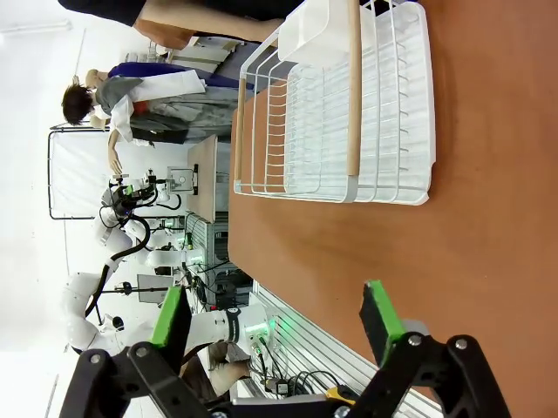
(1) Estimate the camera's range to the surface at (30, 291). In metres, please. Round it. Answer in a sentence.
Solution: Along the camera's viewing axis, the surface at (30, 291) is 3.4 meters out.
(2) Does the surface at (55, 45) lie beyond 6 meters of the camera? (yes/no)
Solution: no
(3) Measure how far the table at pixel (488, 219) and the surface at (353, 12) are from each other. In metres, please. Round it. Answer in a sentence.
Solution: The actual distance between the table at pixel (488, 219) and the surface at (353, 12) is close to 0.3 meters.
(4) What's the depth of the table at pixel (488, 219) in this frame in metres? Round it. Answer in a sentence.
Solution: The table at pixel (488, 219) is at a depth of 0.3 meters.
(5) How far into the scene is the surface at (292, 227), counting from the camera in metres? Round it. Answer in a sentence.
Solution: The camera sees the surface at (292, 227) at a depth of 0.8 meters.
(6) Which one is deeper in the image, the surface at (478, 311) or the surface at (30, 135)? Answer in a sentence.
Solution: Between the surface at (30, 135) and the surface at (478, 311), the one lying at greater depth is the surface at (30, 135).
